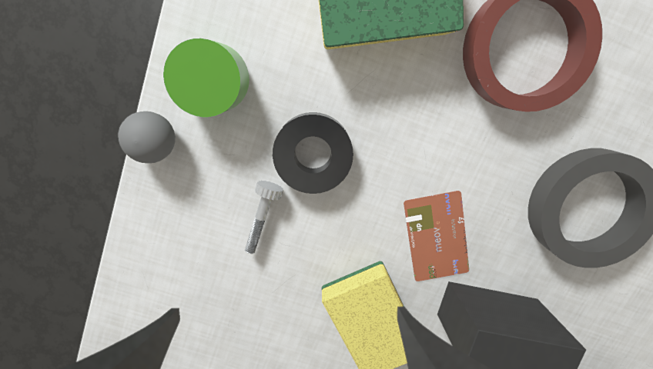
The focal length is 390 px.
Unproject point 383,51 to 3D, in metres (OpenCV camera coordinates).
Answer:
(0.047, -0.111, 0.330)

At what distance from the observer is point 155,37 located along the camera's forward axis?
0.33m

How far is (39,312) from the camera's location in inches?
55.74

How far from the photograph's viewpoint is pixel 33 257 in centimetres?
135.6

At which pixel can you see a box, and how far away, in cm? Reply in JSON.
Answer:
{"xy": [507, 330], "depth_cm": 32.6}

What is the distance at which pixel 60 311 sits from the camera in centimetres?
141.6

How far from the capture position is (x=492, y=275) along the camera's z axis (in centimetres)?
39.0

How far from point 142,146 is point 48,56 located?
1.16 metres

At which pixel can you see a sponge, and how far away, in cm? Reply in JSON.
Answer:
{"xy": [366, 317], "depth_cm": 37.0}

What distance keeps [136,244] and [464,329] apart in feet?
1.01

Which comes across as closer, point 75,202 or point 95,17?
point 95,17

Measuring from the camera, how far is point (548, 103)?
32.1 cm

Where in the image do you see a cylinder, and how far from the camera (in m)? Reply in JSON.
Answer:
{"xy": [205, 77], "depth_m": 0.296}

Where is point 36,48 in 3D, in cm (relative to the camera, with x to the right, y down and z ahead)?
(-85.9, -40.3, 117.0)

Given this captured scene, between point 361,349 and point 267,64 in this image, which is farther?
point 361,349

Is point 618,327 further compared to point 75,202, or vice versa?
point 75,202

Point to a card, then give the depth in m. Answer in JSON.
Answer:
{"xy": [437, 235], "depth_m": 0.376}

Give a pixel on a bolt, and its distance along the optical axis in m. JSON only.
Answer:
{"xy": [262, 211], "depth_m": 0.350}

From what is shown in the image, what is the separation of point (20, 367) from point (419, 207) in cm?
178.7

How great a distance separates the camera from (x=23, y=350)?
1.46 m

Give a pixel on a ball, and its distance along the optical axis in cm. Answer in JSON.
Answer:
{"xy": [146, 137], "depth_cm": 30.6}

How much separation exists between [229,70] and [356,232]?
0.603 feet

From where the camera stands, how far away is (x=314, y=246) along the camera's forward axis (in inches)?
14.89
